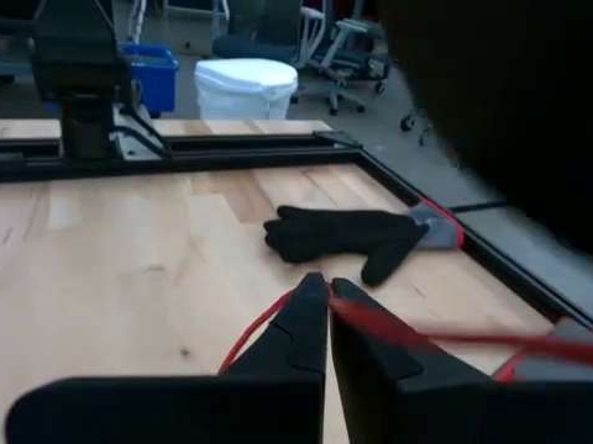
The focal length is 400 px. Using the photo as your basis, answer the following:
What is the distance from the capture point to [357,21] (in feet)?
10.612

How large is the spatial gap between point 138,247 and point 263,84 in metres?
1.298

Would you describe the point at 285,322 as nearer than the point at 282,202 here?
Yes

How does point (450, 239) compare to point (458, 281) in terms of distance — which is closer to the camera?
point (458, 281)

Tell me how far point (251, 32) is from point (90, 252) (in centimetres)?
272.3

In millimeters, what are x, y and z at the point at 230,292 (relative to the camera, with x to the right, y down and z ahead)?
(-55, 59, 334)

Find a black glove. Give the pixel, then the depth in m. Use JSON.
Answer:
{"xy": [353, 237], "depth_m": 0.412}

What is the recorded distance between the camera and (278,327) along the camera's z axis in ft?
0.242

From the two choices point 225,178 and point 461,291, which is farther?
point 225,178

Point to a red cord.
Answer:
[451,333]

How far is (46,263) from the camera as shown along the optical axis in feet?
1.069

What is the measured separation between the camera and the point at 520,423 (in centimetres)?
3.6

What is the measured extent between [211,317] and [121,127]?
25.7cm

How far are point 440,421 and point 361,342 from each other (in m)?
0.028

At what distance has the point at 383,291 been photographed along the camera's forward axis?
0.369 metres

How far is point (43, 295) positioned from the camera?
0.975 ft

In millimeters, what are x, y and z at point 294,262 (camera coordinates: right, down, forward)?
(-2, 38, 375)

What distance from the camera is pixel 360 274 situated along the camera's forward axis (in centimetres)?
37.5

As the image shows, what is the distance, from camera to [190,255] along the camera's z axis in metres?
0.365
